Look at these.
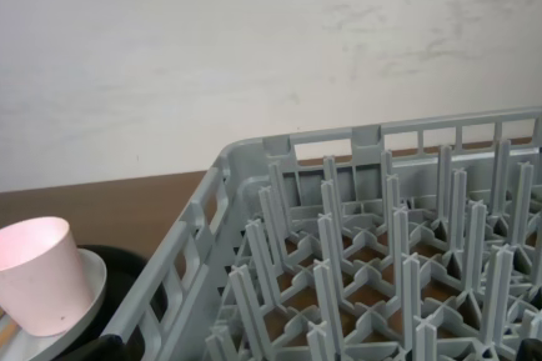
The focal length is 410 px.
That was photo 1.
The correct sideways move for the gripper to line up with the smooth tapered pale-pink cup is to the left.
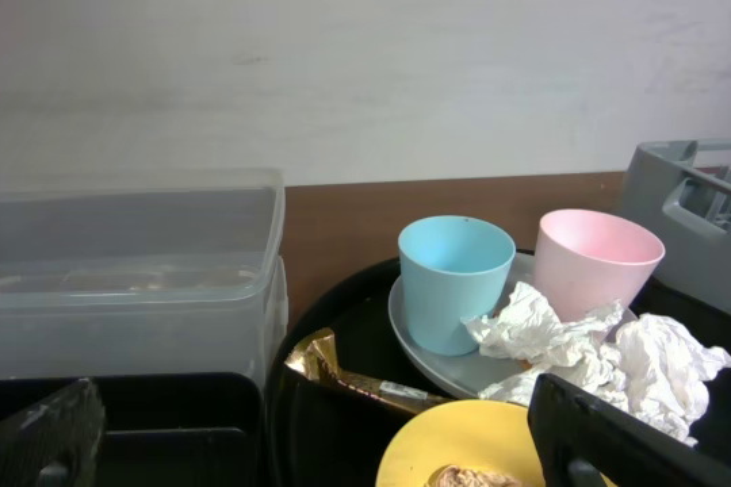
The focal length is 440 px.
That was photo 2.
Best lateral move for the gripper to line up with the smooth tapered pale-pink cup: right.
